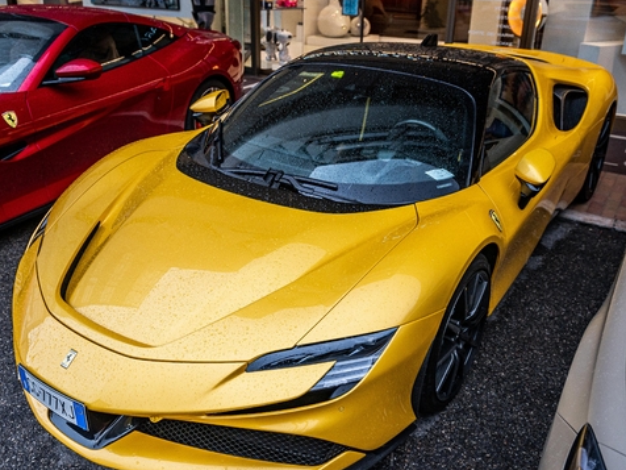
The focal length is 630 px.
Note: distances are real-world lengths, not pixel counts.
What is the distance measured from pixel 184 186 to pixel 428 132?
1.01m

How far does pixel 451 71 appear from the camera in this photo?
2837 mm

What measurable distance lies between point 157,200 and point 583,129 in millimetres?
2444

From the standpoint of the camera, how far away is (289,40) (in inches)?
331

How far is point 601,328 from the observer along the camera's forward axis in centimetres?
188

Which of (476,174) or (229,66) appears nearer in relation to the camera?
(476,174)

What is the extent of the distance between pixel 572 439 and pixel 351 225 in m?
0.99

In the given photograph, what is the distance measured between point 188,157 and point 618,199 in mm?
3251

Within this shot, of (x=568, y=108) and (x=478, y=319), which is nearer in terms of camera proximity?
(x=478, y=319)

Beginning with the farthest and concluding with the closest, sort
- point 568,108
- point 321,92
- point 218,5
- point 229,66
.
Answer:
point 218,5 > point 229,66 > point 568,108 > point 321,92

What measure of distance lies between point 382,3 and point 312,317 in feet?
22.4

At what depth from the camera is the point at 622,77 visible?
6.43 m

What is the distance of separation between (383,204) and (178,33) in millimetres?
3333

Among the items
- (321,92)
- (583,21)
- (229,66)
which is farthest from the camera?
(583,21)

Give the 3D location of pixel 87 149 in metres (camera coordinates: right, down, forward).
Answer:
(-1.42, -0.54, 3.97)

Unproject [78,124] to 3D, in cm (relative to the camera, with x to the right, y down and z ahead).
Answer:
(-144, -68, 386)

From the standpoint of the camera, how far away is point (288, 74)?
311 cm

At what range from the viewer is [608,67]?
6.39m

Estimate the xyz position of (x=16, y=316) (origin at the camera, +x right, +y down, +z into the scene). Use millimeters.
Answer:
(-1012, 278, 2137)

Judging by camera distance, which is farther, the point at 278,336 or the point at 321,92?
the point at 321,92

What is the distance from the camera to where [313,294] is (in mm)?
1921

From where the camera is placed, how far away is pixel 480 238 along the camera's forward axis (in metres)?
2.31

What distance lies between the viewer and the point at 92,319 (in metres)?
1.94
